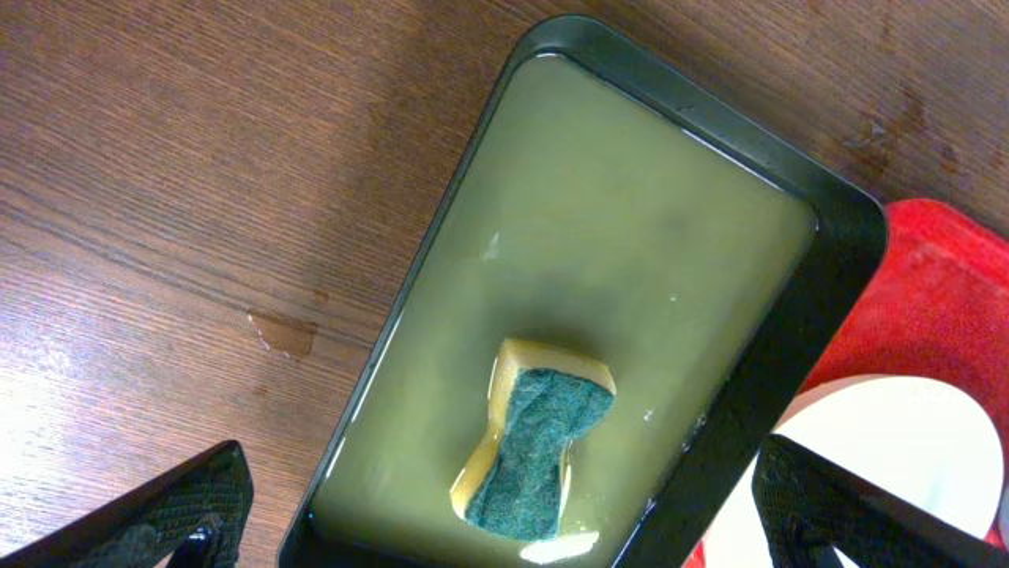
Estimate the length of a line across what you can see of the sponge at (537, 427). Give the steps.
Actual span ~ 9.4 cm
Opposite edges: (501, 535), (564, 350)
Span in the image = sqrt((564 - 501)**2 + (535 - 350)**2) = 195 px
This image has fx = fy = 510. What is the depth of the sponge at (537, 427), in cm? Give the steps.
Distance from the camera = focal length * actual span / span in the image = 510 * 9.4 / 195 = 24.6 cm
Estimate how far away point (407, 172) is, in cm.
22.5
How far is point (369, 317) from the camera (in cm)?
24.0
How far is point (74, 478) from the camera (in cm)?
23.8
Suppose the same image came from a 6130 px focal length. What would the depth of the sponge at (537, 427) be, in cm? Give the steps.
Distance from the camera = focal length * actual span / span in the image = 6130 * 9.4 / 195 = 295.5 cm
